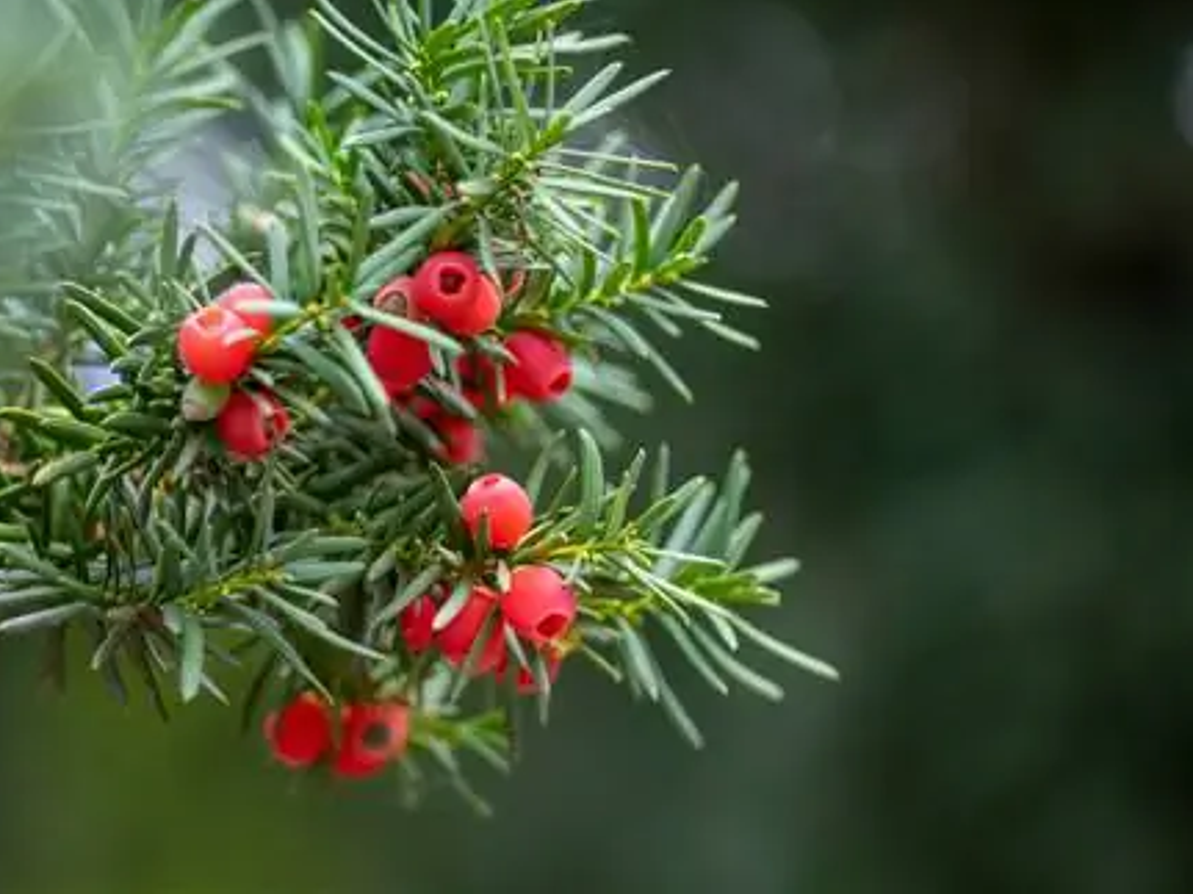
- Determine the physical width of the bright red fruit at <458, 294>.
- Measured across, the bright red fruit at <458, 294> comes to 1.1 centimetres.
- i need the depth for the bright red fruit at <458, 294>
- The camera is separated from the bright red fruit at <458, 294> by 38.2 centimetres.
